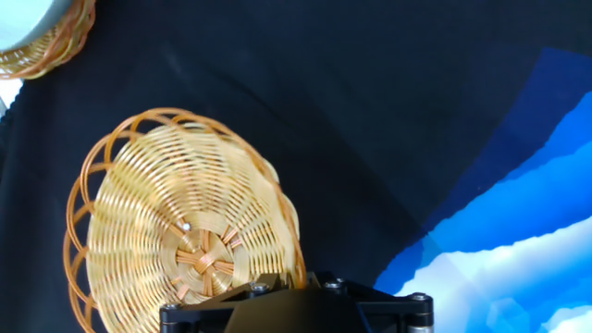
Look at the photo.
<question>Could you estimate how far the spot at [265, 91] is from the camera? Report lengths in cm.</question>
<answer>31.3 cm</answer>
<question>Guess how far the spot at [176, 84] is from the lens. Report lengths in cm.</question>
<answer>33.9 cm</answer>
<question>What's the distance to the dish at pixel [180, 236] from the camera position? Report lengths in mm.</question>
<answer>261 mm</answer>
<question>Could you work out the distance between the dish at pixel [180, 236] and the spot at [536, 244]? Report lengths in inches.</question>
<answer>8.6 in</answer>
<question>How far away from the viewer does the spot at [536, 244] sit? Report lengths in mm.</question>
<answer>254 mm</answer>
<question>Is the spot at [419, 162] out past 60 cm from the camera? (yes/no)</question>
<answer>no</answer>
